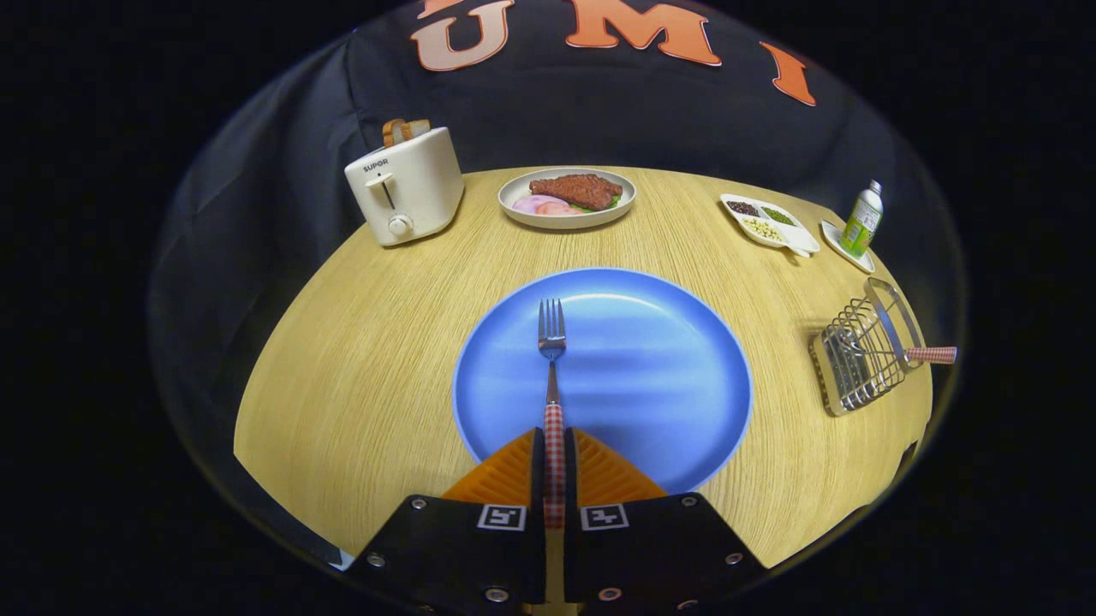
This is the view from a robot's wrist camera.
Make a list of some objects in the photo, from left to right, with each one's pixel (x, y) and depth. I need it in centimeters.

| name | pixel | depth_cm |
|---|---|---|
| white toaster | [406, 191] | 28.1 |
| white divided plate | [517, 188] | 40.5 |
| cooked meat steak | [592, 192] | 35.8 |
| blue plate | [646, 369] | 19.3 |

